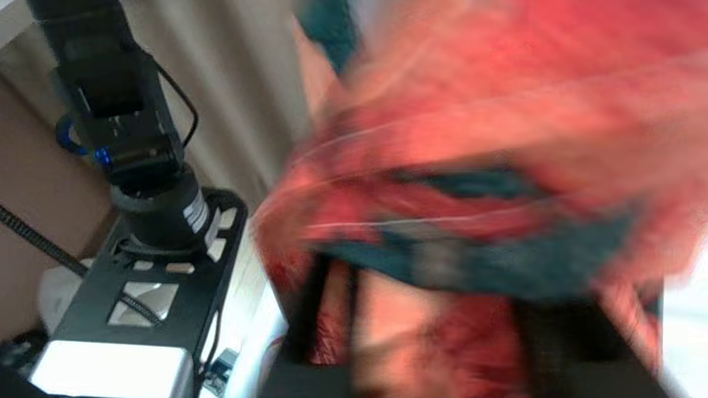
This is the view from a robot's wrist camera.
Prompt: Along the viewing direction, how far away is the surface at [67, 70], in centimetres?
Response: 42.7 centimetres

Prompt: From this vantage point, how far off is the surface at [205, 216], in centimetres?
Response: 58.8 centimetres

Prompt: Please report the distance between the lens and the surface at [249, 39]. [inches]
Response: 48.4 inches

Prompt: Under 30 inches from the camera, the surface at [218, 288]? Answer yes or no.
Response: yes

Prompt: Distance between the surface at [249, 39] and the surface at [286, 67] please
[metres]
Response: 0.108 metres

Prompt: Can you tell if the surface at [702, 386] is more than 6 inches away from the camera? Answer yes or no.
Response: yes

